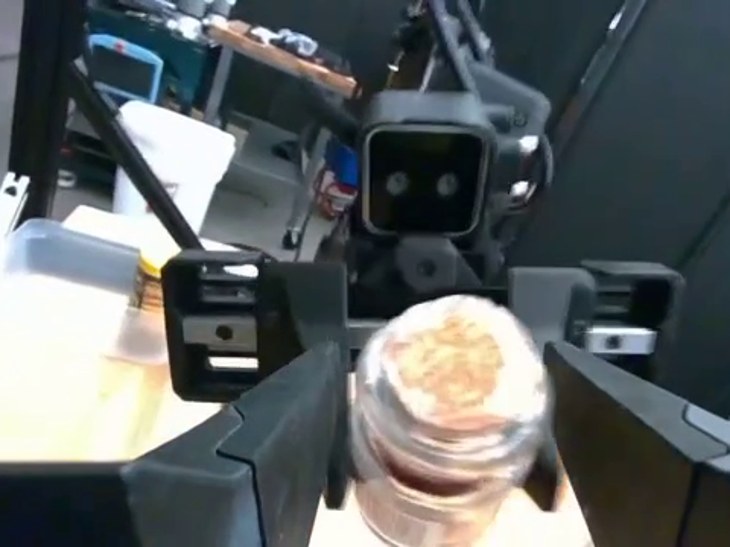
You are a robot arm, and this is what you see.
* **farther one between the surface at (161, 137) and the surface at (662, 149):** the surface at (161, 137)
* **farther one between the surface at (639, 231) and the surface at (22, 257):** the surface at (639, 231)
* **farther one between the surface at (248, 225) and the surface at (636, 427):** the surface at (248, 225)
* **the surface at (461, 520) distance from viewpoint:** 0.09 m
